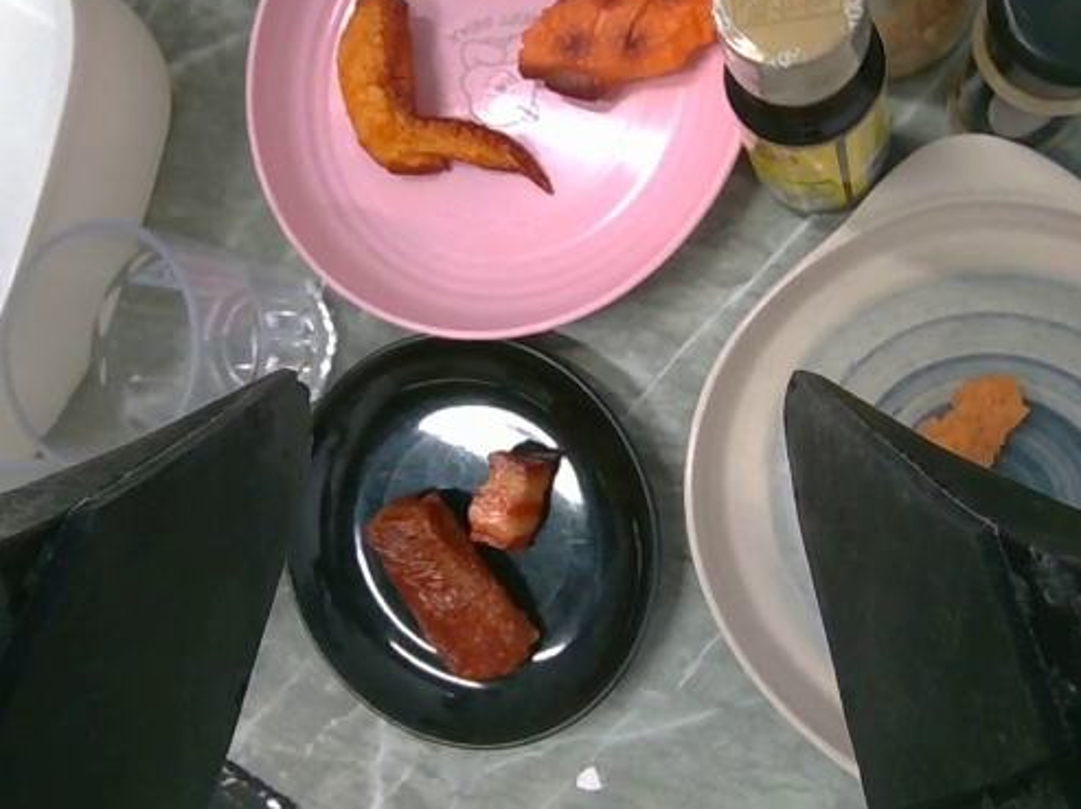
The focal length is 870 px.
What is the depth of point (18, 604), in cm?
7.3
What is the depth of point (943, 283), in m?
0.274
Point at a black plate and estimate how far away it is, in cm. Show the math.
Position in the image: (411, 424)
Opposite edges: (438, 739), (516, 346)
Size in pixels = sqrt((516 - 438)**2 + (739 - 346)**2) = 401 px
Physical size ~ 14.8 cm
Distance from the camera = focal length * physical size / size in pixels = 870 * 14.8 / 401 = 32.1 cm
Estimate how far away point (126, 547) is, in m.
0.089
